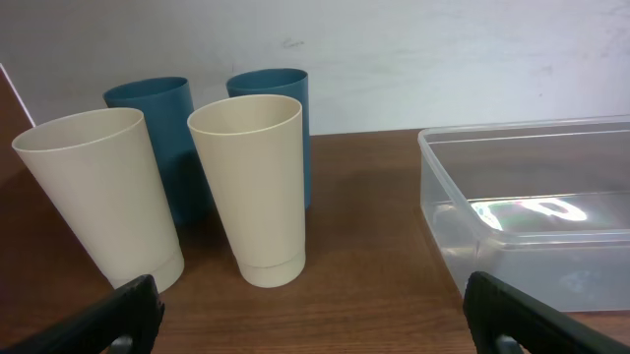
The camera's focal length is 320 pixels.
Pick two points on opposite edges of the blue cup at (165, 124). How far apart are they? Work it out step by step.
True span: about 17.2 cm
Endpoints: (140, 81), (211, 205)
Span in the image = sqrt((211 - 140)^2 + (205 - 81)^2) = 143 px
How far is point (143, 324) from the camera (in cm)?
8.6
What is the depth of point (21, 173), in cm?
57.5
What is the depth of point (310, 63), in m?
0.56
